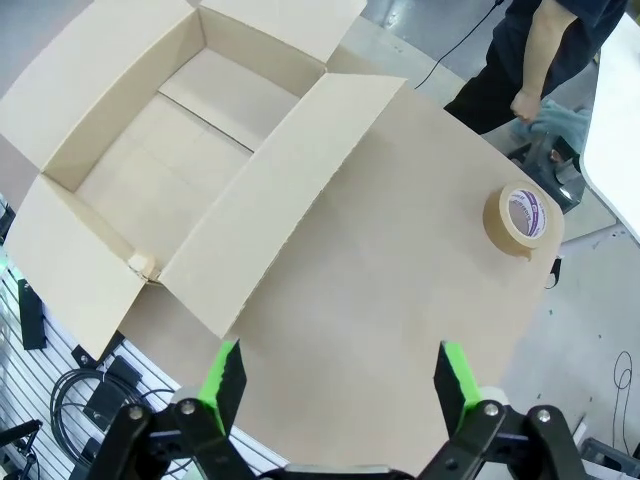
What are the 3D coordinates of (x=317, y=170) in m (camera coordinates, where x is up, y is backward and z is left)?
(0.077, -0.350, 0.003)

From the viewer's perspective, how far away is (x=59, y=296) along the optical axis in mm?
356

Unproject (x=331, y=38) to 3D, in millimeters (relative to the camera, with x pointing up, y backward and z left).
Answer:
(283, -426, -14)

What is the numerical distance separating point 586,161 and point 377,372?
0.626m

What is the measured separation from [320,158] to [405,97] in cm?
30.0

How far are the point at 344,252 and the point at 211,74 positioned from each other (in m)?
0.372

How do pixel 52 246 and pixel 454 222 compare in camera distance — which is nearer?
pixel 52 246

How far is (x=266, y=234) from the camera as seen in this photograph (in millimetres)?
336

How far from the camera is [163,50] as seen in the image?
1.511 feet

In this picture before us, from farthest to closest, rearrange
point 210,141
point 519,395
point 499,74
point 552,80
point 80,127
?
point 519,395 → point 499,74 → point 552,80 → point 210,141 → point 80,127

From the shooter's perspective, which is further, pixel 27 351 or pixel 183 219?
pixel 27 351

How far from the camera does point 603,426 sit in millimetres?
1359

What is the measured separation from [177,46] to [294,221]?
0.400 m

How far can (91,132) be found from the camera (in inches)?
17.14

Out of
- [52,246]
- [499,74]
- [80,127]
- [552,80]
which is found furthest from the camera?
[499,74]

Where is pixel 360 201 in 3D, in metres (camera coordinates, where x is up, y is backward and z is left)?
(0.068, -0.517, -0.058)

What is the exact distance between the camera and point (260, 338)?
46.6 centimetres

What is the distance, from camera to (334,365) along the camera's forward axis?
468mm

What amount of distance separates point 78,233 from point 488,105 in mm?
1140

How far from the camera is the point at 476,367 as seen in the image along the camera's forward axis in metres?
0.482

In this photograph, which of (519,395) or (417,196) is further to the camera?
(519,395)

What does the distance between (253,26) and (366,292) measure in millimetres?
418

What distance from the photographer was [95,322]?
1.160ft
